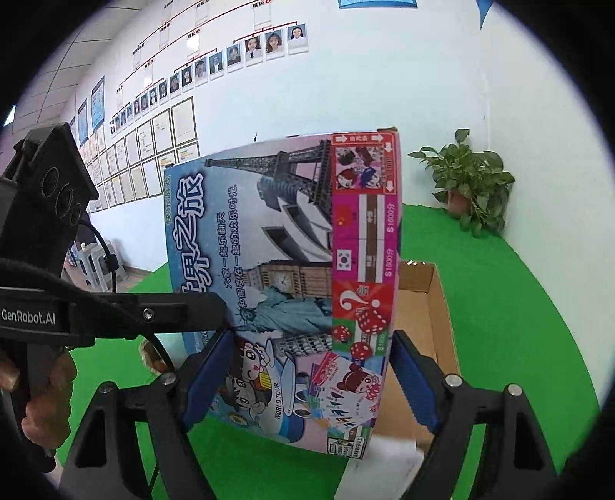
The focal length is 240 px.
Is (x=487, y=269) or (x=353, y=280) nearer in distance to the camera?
(x=353, y=280)

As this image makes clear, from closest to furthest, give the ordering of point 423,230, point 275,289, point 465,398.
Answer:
point 465,398
point 275,289
point 423,230

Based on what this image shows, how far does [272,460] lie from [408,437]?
0.525 ft

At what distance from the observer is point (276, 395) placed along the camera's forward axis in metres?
0.125

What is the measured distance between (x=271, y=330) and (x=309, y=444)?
91 mm

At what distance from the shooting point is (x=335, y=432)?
0.117 meters

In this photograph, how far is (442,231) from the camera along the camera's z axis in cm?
72.8

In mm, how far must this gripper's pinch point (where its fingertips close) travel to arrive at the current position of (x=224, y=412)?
104

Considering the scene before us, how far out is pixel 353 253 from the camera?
0.094 metres

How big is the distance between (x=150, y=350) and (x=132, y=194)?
202.3 cm

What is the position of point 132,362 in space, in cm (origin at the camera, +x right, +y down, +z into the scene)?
(-33.6, 18.4, 32.2)

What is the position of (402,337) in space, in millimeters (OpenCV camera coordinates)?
(47, 37, 108)

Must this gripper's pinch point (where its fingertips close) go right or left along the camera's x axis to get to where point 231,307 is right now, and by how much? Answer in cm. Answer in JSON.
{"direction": "left", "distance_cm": 4.4}

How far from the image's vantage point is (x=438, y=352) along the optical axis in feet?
0.959

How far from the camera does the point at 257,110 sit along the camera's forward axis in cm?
100.0

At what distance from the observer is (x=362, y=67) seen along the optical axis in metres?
0.754

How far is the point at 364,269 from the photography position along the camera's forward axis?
0.094 m

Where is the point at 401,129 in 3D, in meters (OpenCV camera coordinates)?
(0.408, -0.601, 0.861)

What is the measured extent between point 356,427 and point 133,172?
7.257ft

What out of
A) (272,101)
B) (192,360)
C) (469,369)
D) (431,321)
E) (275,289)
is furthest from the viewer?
(272,101)

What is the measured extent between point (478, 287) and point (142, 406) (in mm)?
593

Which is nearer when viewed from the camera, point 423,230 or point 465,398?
point 465,398

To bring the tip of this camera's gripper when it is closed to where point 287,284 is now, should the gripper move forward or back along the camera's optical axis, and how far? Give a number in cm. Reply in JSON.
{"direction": "back", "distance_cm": 2.2}

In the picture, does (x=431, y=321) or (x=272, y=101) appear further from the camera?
(x=272, y=101)

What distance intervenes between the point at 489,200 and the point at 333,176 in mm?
890

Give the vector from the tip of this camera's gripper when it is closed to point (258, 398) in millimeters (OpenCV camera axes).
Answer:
(-34, 48, 1)

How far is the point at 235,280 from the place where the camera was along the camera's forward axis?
0.384 feet
